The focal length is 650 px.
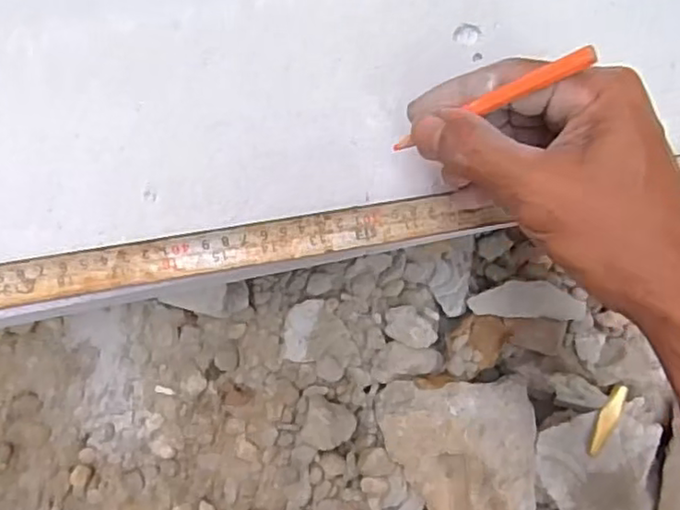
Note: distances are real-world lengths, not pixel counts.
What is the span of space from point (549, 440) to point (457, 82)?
31.7 centimetres

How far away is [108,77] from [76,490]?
29.8 cm

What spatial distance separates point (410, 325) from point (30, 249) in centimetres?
25.9

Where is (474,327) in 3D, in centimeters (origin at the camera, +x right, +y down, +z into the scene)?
(10.3, 5.5, 48.8)

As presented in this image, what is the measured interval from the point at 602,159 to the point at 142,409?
0.37 m

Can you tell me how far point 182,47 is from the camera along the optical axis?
348mm

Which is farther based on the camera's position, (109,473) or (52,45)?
(109,473)

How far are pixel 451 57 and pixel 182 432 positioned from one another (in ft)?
1.05

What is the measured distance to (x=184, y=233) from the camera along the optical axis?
33.7 cm

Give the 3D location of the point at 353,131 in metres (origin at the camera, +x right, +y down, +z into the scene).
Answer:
(0.008, -0.067, 0.352)

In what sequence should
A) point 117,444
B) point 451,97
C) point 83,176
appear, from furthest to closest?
point 117,444 → point 83,176 → point 451,97

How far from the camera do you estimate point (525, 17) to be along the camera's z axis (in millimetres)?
366

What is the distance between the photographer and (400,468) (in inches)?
19.69

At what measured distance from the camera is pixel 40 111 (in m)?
0.34

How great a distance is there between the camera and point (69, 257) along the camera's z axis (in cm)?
33.3

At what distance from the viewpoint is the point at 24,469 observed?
1.577 feet

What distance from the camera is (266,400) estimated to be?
19.16 inches

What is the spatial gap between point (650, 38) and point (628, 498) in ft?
1.06

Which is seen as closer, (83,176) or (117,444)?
(83,176)

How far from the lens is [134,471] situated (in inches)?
18.85

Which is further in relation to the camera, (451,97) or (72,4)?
(72,4)

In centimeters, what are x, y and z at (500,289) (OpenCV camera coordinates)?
(11.8, 2.5, 46.9)

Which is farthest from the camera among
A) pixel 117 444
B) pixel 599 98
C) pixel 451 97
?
pixel 117 444
